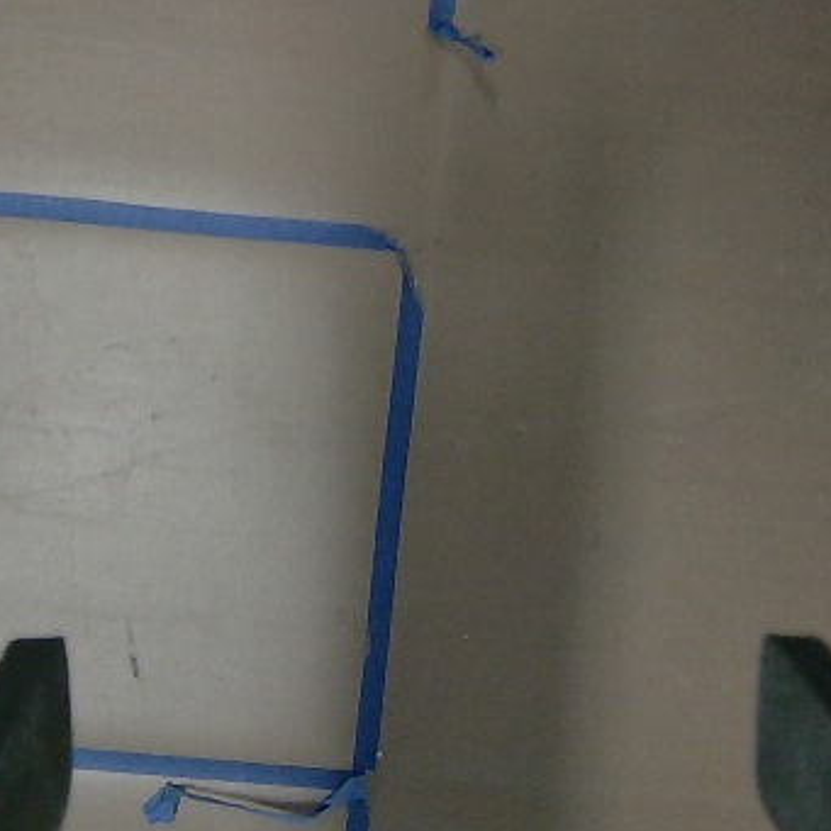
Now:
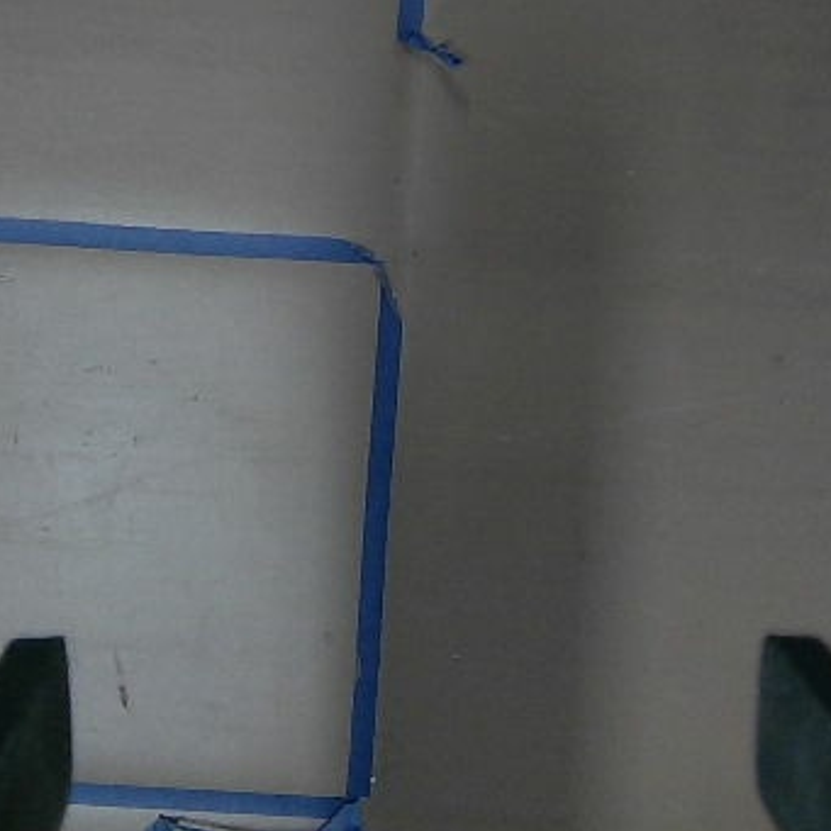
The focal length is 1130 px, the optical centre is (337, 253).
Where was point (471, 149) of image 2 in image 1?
[498, 140]
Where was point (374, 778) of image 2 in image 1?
[380, 752]
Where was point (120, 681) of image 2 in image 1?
[131, 652]
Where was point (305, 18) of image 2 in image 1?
[337, 1]
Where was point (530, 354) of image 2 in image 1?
[547, 345]
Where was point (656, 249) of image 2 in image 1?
[678, 246]
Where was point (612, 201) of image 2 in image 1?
[637, 196]
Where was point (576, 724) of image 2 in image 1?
[576, 705]
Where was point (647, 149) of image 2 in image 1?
[673, 146]
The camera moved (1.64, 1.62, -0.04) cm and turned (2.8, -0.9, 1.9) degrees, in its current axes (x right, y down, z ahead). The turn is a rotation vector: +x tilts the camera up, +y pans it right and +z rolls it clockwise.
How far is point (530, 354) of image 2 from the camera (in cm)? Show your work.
Match in image 1: (547, 345)
Lens distortion: small
With the camera's turn undone = (547, 345) rotated by (-2.8, 0.9, -1.9) degrees = (570, 394)
Shift in x = 570 - 530 = 40 px
Pixels from centre = 570 - 337 = 233 px
Depth = (focal length · move right - pixels from centre · move ahead) / shift = (1130 · 1.64 - 233 · (-0.04)) / 40 = (1853.2 - (-9.32)) / 40 = 1862.52 / 40 = 46.6 cm
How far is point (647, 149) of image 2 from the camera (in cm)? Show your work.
Match in image 1: (673, 146)
Lens distortion: small
With the camera's turn undone = (673, 146) rotated by (-2.8, 0.9, -1.9) degrees = (688, 190)
Shift in x = 688 - 647 = 41 px
Pixels from centre = 688 - 337 = 351 px
Depth = (focal length · move right - pixels from centre · move ahead) / shift = (1130 · 1.64 - 351 · (-0.04)) / 41 = (1853.2 - (-14.04)) / 41 = 1867.24 / 41 = 45.5 cm
